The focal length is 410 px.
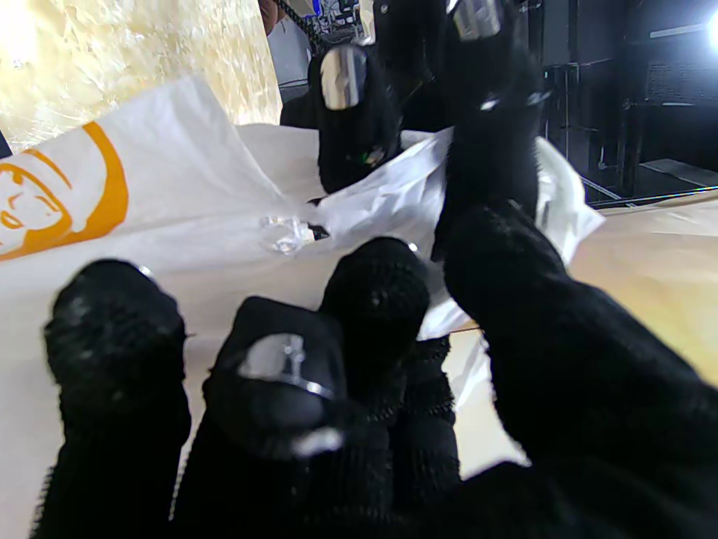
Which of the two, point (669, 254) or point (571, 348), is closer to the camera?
point (571, 348)

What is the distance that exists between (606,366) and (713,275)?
91.2cm

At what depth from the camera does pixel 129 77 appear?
0.344 meters

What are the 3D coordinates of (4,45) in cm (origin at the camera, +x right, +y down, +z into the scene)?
(-21.6, -13.7, 22.9)

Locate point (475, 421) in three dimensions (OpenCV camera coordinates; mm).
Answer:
(162, 214, 591)

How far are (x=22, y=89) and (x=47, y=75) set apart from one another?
27 millimetres

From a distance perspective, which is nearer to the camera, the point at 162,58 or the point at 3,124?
the point at 3,124

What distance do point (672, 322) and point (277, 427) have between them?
805mm

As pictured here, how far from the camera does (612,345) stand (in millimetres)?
63

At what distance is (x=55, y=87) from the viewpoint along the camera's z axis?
0.264 meters

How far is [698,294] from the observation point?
0.727m

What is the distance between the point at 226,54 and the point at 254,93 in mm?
93

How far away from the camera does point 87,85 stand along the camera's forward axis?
11.52 inches

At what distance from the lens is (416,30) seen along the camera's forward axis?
21.1 cm

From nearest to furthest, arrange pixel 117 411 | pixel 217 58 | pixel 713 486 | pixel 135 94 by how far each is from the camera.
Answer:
pixel 713 486
pixel 117 411
pixel 135 94
pixel 217 58

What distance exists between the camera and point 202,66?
48.3 cm

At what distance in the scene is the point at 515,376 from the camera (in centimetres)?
7.1
